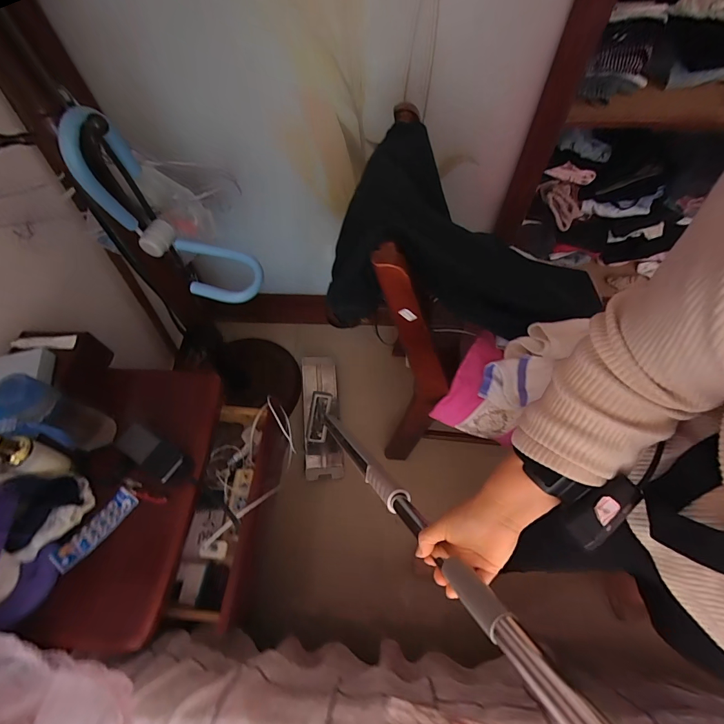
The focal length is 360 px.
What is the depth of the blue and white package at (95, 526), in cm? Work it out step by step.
Endpoints: (55, 568), (135, 493)
Physical size ~ 18.7 cm
Size in the image = sqrt((135 - 55)**2 + (568 - 493)**2) = 110 px
Depth = focal length * physical size / size in the image = 360 * 18.7 / 110 = 61.2 cm
